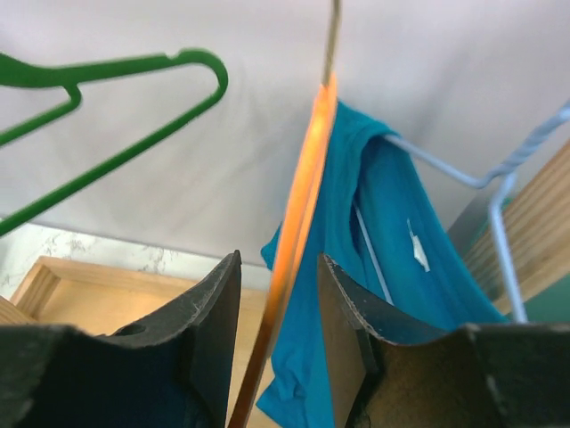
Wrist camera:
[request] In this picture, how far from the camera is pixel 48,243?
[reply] Approximately 652 millimeters
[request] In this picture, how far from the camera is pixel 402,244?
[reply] Approximately 225 millimeters
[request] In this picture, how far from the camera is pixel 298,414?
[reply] Approximately 497 millimeters
